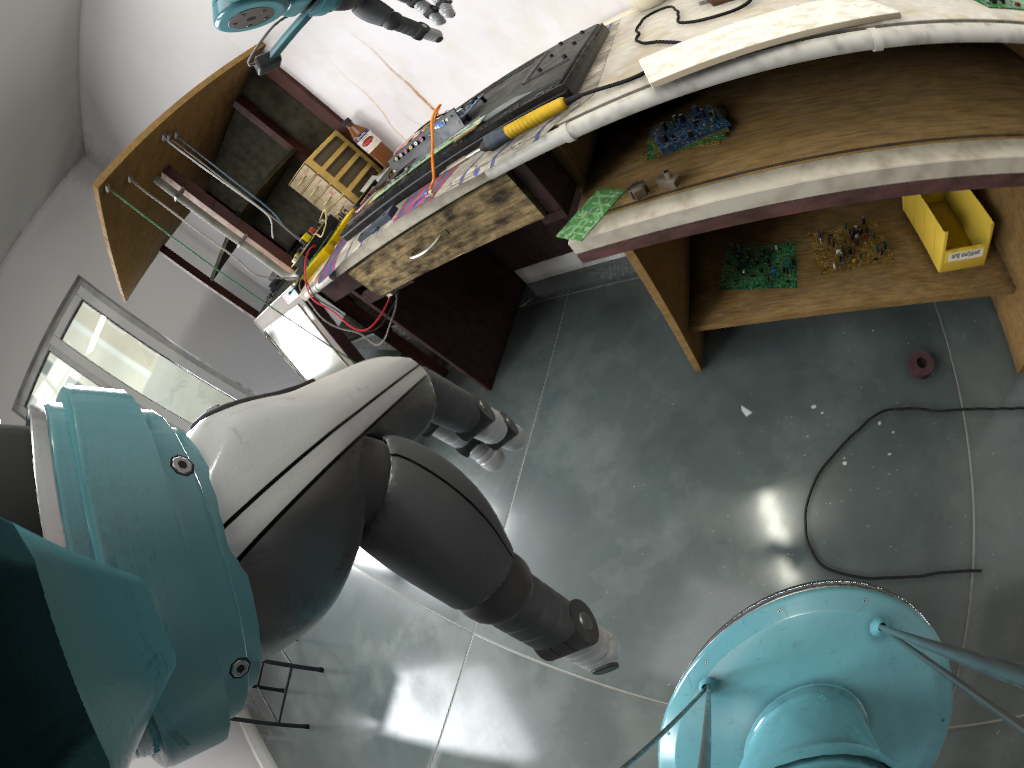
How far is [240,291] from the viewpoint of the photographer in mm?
2262

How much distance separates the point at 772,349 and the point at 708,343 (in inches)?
7.23

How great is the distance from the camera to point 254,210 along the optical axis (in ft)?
4.45

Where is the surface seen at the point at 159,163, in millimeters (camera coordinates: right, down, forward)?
(-1105, -691, 778)

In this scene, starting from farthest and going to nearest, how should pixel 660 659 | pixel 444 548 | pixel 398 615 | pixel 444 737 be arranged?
pixel 398 615 > pixel 444 737 > pixel 660 659 > pixel 444 548

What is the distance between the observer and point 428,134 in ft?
2.02

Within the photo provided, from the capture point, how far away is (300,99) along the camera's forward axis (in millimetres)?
1005

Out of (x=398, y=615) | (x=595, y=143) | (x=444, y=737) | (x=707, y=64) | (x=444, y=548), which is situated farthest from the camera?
(x=398, y=615)

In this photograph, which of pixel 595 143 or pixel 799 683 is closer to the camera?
pixel 799 683

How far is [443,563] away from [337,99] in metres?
1.48

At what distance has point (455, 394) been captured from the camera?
0.15 m

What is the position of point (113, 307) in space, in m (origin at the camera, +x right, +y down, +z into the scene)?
(-2.524, -0.484, 1.621)

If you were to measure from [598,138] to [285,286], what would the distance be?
4.318 feet

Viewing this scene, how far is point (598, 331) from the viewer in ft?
4.22

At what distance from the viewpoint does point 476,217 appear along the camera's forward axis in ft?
1.95

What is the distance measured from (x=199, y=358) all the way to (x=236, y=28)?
8.435 feet

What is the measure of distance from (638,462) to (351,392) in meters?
0.97

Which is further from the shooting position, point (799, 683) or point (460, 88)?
point (460, 88)

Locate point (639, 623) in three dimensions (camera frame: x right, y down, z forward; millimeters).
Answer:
(283, 532, 755)

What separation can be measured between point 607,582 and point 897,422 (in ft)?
2.50

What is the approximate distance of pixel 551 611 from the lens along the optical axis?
100 millimetres

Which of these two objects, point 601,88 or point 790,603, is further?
point 790,603

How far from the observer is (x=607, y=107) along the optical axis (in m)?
0.35
